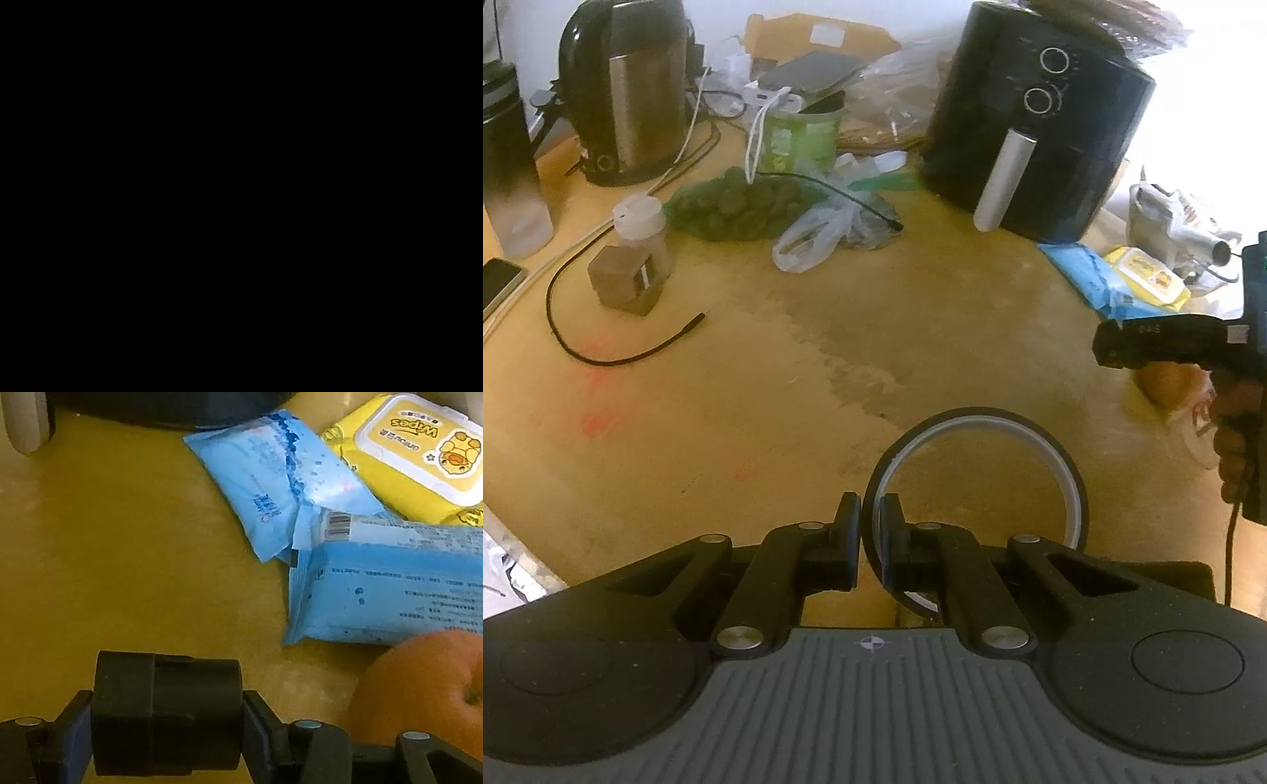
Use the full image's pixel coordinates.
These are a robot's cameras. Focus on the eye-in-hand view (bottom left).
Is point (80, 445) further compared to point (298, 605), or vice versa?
point (80, 445)

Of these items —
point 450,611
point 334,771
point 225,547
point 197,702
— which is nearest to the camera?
point 334,771

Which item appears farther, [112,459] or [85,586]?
[112,459]

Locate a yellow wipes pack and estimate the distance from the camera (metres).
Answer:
[433,457], 0.281 metres

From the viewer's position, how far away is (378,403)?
31.9 centimetres

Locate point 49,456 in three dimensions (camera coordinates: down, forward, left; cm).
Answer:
(-9.4, 32.7, 13.5)

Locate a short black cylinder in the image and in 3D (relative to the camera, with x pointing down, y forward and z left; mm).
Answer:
[165,712], at (30, 115, 18)

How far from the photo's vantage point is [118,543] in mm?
283

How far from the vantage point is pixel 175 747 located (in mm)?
117

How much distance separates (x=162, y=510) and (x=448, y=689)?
19.9cm

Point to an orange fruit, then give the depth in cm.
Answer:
(448, 699), 16.7 cm

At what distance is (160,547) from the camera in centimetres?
28.3

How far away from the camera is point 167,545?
28.4cm

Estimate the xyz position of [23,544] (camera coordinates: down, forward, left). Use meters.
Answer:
(-0.026, 0.279, 0.131)

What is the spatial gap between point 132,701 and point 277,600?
0.518 ft

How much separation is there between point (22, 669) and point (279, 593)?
0.461 ft

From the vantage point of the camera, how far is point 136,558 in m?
0.277

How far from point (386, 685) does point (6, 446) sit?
0.309 m

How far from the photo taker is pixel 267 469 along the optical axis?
296 millimetres

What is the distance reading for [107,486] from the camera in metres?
0.310
